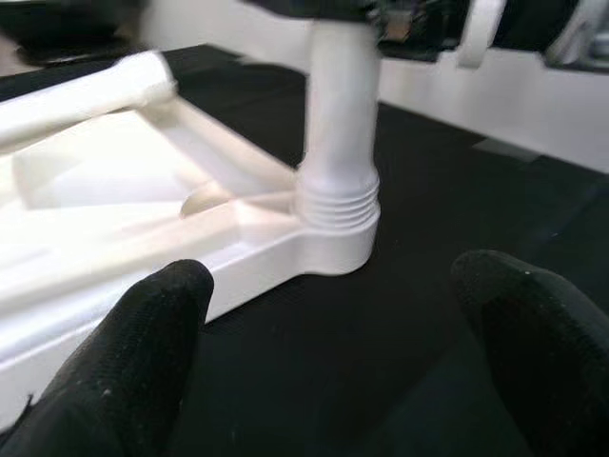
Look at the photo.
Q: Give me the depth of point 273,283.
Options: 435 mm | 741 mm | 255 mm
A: 255 mm
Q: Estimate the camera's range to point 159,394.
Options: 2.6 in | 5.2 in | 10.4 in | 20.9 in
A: 2.6 in
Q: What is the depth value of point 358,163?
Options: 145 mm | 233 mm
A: 233 mm
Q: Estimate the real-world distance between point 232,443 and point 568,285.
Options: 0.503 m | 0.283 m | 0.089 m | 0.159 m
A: 0.159 m
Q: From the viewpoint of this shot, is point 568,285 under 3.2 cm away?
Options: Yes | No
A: No
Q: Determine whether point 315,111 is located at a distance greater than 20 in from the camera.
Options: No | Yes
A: No
